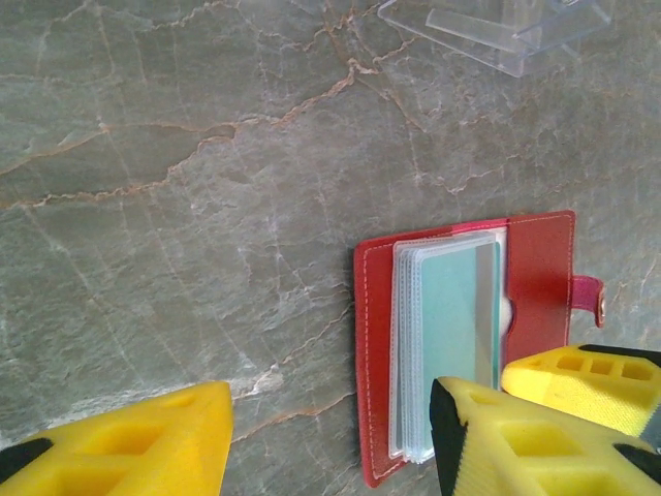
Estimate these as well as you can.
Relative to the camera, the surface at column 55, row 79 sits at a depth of 10.1 centimeters.
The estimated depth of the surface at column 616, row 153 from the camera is 28.7 centimeters.
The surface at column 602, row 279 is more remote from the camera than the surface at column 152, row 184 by 18.0 centimeters.
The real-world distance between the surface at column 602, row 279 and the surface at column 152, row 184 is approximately 31.3 centimeters.
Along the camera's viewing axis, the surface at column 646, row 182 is 32.3 centimeters out.
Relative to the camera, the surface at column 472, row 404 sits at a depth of 7.6 centimeters.
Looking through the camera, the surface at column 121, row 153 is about 11.1 centimeters away.
